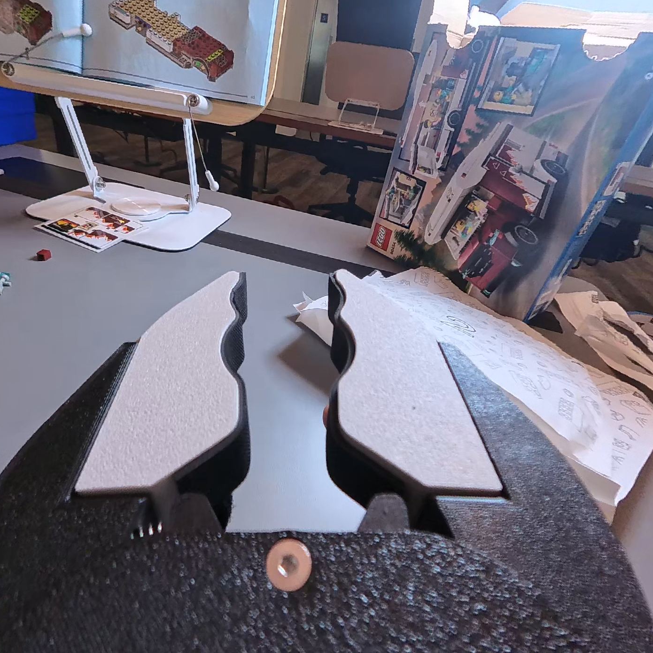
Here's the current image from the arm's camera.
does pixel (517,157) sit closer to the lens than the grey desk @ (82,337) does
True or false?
False.
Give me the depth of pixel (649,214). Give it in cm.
169.0 cm.
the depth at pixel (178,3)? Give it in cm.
33.2 cm.
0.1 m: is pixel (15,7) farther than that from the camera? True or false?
True.
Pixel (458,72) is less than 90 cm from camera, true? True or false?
True.
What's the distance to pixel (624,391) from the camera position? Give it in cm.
35.2 cm.
